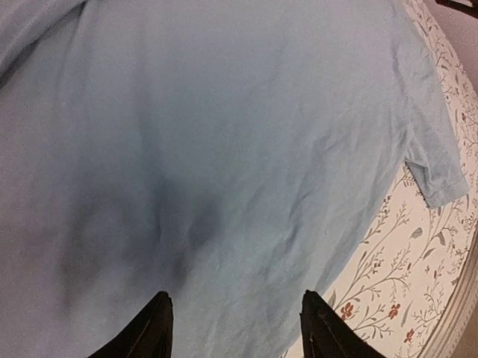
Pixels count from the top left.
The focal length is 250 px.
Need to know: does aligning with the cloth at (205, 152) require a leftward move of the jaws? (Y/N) Y
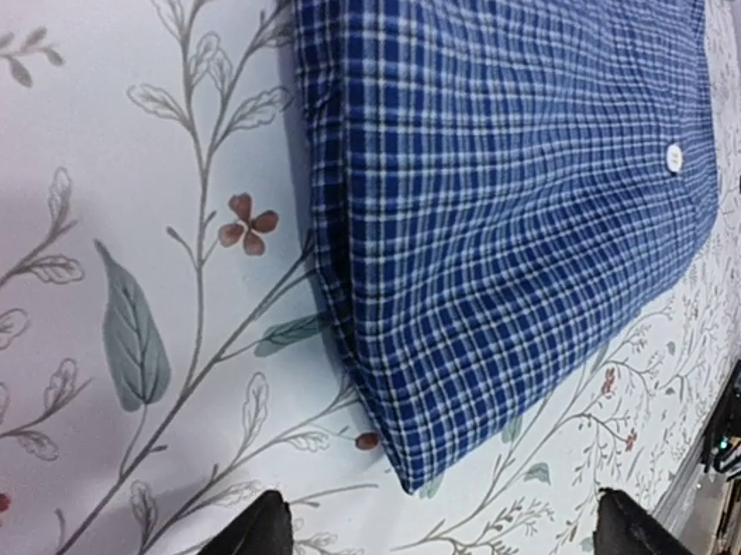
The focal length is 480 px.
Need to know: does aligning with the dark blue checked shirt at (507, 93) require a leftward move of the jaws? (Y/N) N
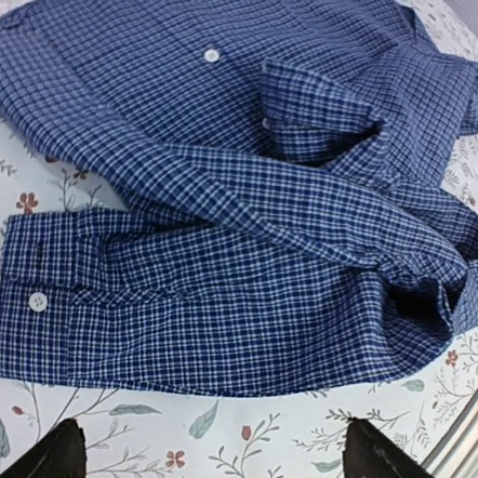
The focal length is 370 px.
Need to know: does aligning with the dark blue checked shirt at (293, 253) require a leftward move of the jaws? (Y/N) N
